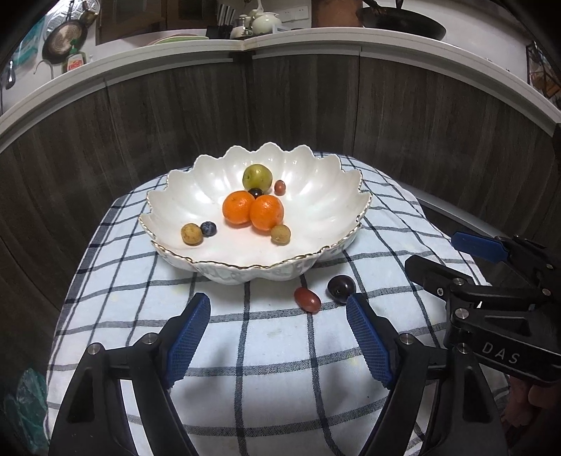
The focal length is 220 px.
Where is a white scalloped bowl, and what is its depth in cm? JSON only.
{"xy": [182, 196], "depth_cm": 30.4}
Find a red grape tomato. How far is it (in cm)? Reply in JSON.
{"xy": [306, 299], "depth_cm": 19.1}
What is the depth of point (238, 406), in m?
0.13
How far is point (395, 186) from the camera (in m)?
0.36
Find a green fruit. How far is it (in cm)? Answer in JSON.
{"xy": [256, 176], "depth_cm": 31.6}
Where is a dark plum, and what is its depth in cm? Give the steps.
Pixel: (341, 287)
Edge pixels: (332, 298), (350, 277)
Apparent size = sqrt((350 - 332)^2 + (298 - 277)^2) = 28 px
True size: about 2.6 cm
Distance from the camera = focal length * true size / apparent size = 220 * 2.6 / 28 = 20.4 cm
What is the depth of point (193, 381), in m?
0.14
